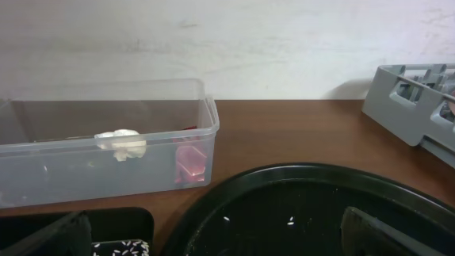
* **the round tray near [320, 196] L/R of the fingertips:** Right.
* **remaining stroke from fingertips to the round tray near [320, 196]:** 200 millimetres.
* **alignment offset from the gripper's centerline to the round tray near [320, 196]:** Right: 138 millimetres, down: 158 millimetres.
